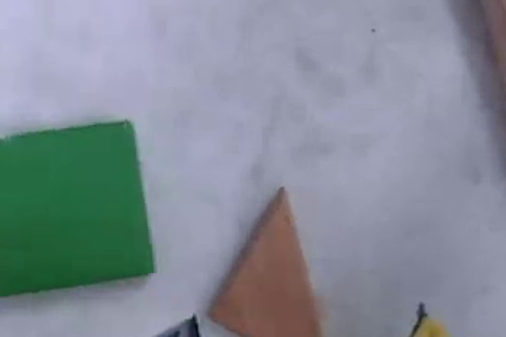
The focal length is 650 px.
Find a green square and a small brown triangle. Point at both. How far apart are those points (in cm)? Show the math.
Green square: pixel (61, 208), depth ~ 14.0 cm
Small brown triangle: pixel (274, 294), depth ~ 14.8 cm
Offset in the image plane ~ 5.0 cm
Depth offset = 14.8 - 14.0 = 0.8 cm
Straight-line distance = sqrt(offset in the image plane**2 + depth offset**2) = sqrt(5.0**2 + 0.8**2) = 5.1 cm
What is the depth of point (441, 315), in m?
0.154
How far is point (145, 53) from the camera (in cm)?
14.7
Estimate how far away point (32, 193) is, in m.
0.140
